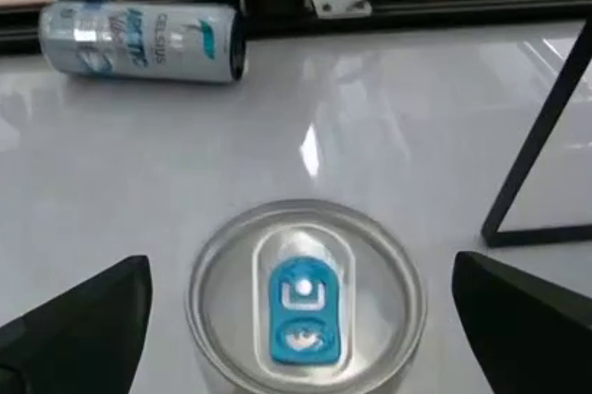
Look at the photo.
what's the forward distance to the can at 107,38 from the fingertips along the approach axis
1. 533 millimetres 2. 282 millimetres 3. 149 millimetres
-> 2. 282 millimetres
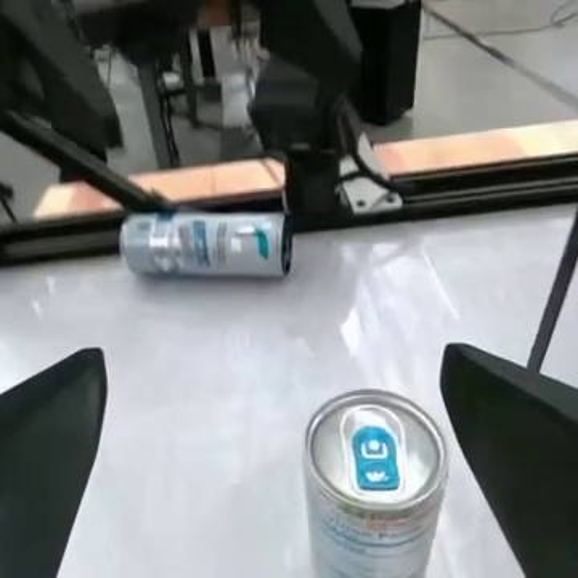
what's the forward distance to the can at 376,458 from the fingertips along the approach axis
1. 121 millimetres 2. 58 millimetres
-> 2. 58 millimetres
